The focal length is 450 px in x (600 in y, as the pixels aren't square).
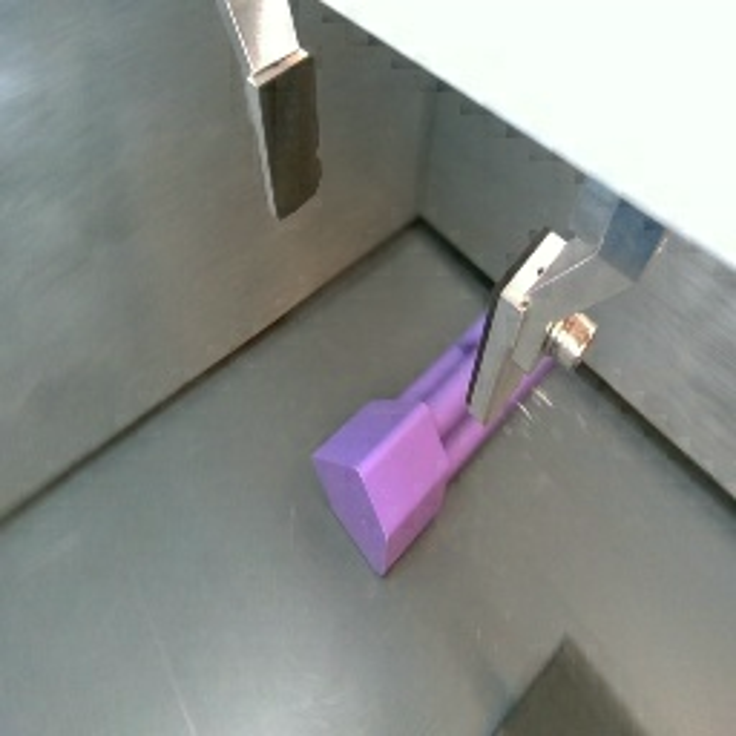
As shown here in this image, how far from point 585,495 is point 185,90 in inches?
11.03

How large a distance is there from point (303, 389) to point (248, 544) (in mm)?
77

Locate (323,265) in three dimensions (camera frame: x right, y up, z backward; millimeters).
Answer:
(-24, 52, -303)

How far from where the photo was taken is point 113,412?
249mm

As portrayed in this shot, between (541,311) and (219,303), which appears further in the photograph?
(219,303)

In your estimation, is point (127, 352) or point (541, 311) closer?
point (541, 311)

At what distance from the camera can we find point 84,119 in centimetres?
23.6

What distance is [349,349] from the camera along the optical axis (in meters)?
0.288

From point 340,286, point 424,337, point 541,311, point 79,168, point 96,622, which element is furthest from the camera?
point 340,286

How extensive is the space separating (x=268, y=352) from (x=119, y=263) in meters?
0.092

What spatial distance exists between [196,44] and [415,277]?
0.570 ft

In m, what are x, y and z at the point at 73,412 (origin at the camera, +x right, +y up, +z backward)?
(-0.155, -0.018, -0.241)

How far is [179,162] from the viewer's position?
0.847 feet

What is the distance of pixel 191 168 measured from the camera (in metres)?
0.261

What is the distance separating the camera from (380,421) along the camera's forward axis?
210mm

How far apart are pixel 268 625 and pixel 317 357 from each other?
12.2 cm

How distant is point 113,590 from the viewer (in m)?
0.218

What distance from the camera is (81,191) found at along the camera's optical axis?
237 millimetres

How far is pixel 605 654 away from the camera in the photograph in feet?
0.660

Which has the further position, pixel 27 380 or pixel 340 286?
pixel 340 286

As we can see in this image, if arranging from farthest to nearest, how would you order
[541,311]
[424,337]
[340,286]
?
1. [340,286]
2. [424,337]
3. [541,311]

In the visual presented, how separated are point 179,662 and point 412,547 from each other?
0.116 m

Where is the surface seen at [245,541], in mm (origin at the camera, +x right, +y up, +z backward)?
(-58, -67, -229)
